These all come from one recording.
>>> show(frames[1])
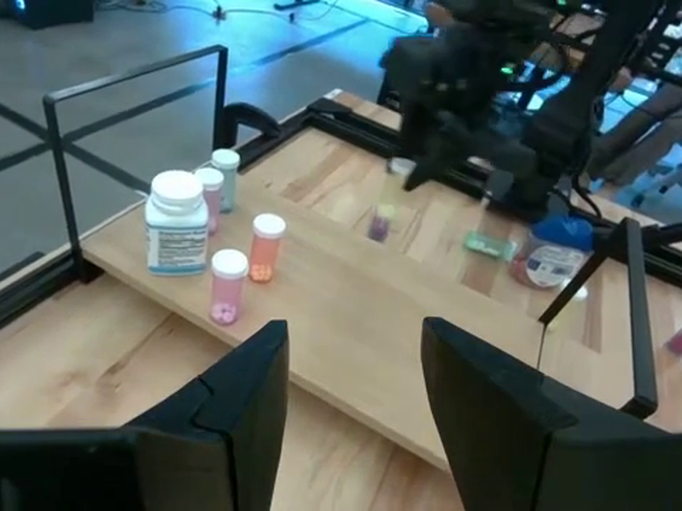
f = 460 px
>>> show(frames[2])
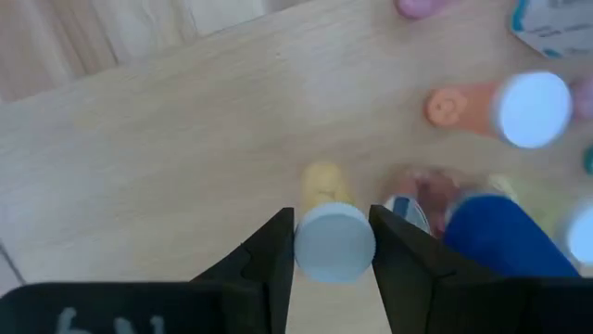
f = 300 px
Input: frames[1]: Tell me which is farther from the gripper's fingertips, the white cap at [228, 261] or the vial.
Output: vial
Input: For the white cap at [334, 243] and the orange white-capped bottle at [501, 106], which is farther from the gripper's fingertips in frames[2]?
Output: orange white-capped bottle
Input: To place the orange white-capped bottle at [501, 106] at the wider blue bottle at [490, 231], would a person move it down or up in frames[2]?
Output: down
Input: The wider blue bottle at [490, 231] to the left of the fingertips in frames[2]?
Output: No
